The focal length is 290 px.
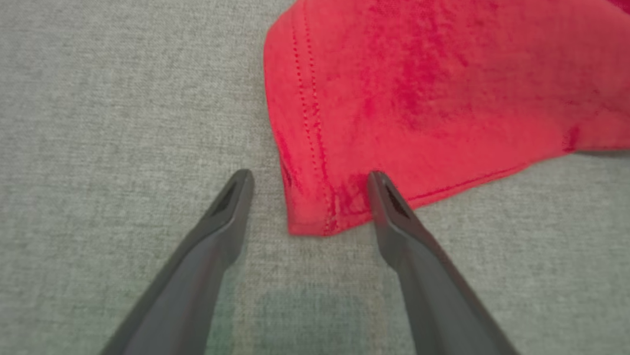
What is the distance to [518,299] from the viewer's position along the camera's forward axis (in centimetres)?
9.8

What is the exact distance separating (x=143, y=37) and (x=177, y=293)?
0.107m

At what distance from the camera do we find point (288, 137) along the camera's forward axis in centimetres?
10.2

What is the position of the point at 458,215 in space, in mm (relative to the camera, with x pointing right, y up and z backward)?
(51, -13, -105)

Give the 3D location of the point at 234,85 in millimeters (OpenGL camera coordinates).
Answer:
(-32, 36, -110)

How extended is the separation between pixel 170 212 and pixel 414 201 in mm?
83

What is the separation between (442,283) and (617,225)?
10.0cm

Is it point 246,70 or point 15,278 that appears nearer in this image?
point 15,278

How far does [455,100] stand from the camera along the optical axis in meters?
0.110

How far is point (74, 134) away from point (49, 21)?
0.062 m

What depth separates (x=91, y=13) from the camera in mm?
115

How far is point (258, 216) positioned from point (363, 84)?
6.2cm

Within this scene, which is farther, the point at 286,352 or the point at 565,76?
the point at 565,76

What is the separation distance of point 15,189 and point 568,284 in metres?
0.190

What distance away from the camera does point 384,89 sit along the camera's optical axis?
0.356ft

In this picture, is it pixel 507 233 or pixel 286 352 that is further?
pixel 507 233

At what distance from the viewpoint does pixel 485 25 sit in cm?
10.1

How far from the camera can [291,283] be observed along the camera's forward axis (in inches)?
3.54

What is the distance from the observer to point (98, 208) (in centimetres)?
8.9

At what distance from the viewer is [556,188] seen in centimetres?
11.4

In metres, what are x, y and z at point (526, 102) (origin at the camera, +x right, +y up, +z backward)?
(0.082, 0.029, -0.112)
